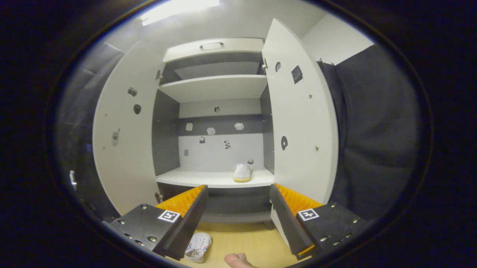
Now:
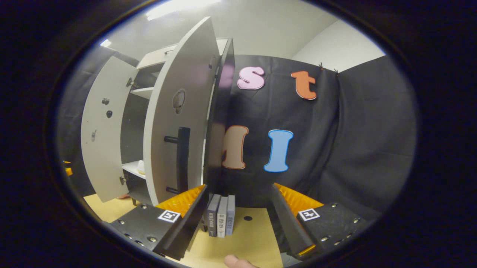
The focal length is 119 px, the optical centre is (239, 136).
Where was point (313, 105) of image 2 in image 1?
hidden
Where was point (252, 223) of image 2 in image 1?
hidden
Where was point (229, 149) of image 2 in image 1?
hidden
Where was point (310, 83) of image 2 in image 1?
hidden
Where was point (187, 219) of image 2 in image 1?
on the gripper
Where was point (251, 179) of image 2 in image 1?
hidden
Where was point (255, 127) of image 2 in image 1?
hidden
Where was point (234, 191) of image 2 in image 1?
hidden
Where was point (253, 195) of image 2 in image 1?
hidden
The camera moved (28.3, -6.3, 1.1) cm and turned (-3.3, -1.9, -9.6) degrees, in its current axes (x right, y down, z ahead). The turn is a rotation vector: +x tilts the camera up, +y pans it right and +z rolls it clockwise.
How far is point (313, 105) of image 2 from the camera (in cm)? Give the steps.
In image 1: hidden, so can't triangulate
Estimated depth ≈ 72.0 cm
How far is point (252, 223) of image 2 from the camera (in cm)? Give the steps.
In image 1: hidden, so can't triangulate
Estimated depth ≈ 60.3 cm
